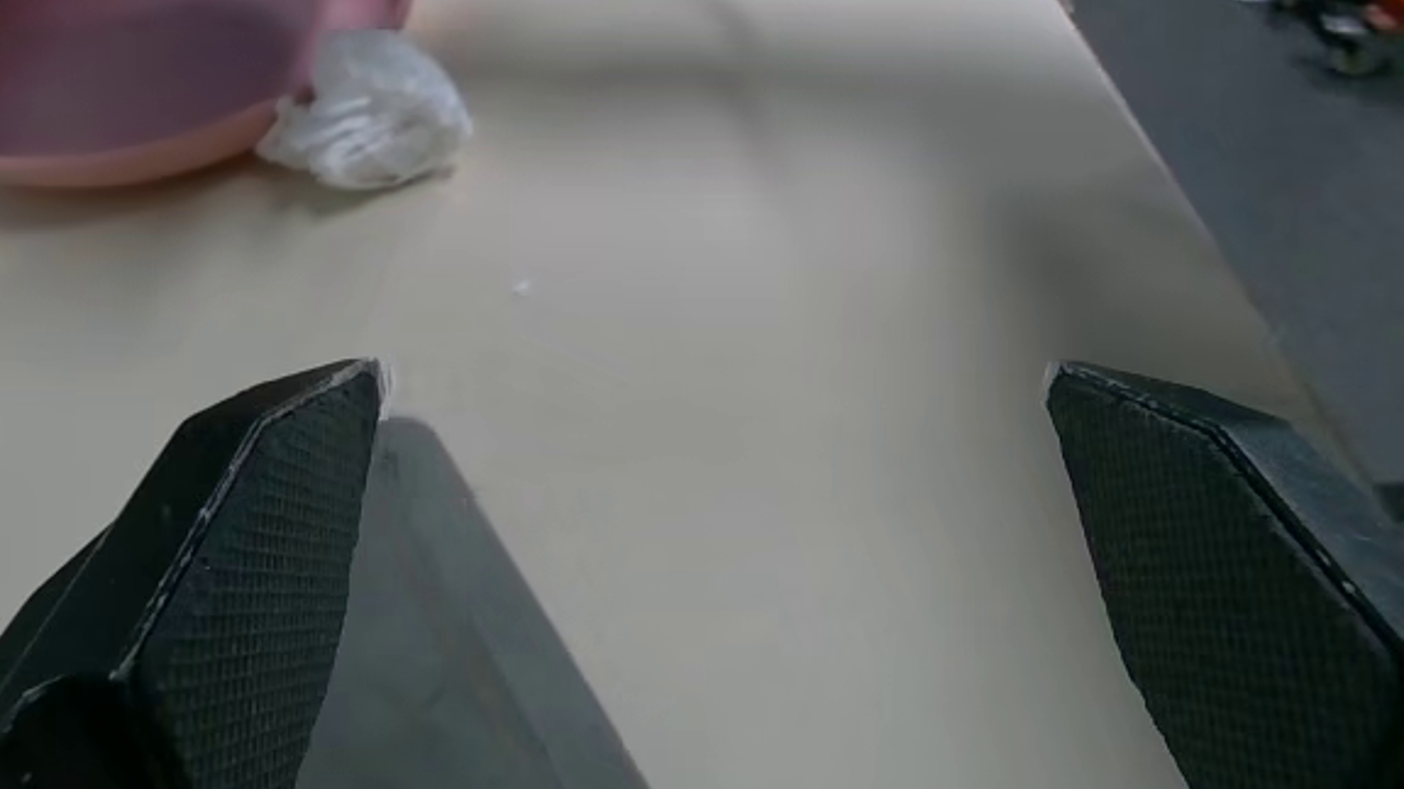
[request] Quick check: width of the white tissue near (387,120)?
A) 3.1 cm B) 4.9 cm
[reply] B
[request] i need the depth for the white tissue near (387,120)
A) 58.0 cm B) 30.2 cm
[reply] B
